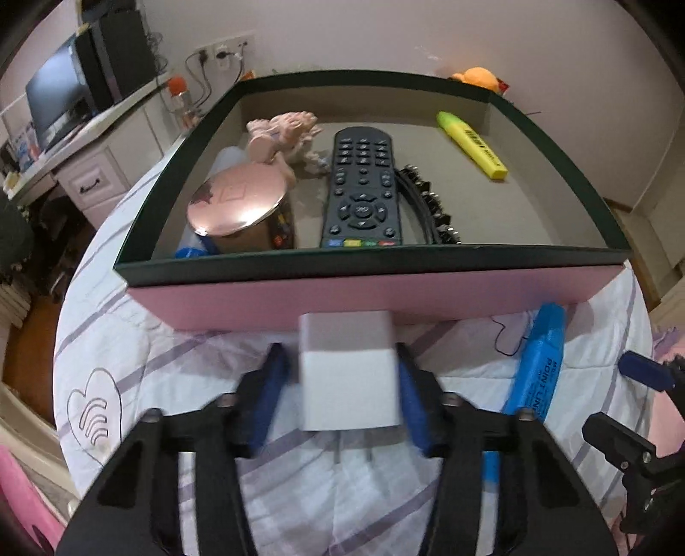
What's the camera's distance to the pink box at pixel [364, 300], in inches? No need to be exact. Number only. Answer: 4
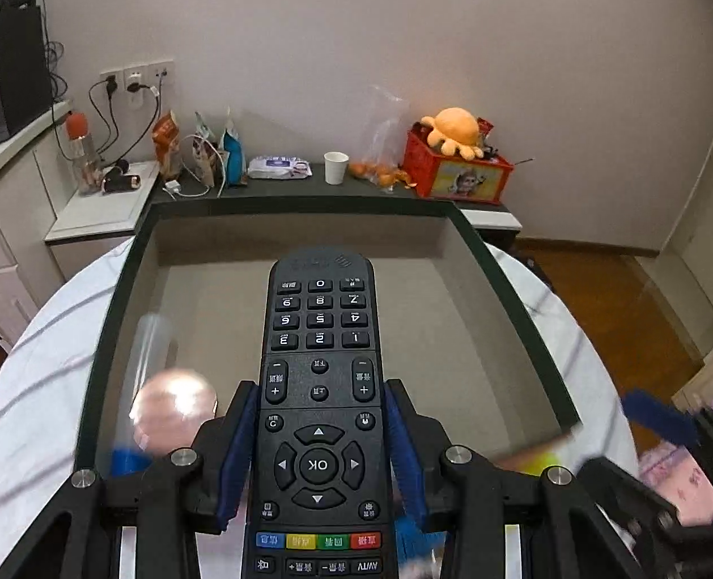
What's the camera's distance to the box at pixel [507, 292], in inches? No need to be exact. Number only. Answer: 10
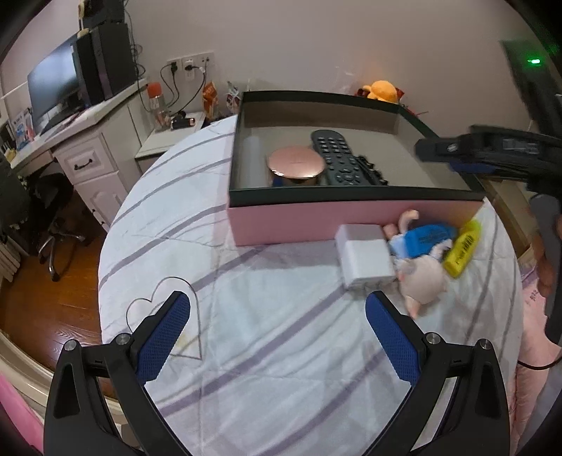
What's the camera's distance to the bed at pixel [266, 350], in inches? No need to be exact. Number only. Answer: 5
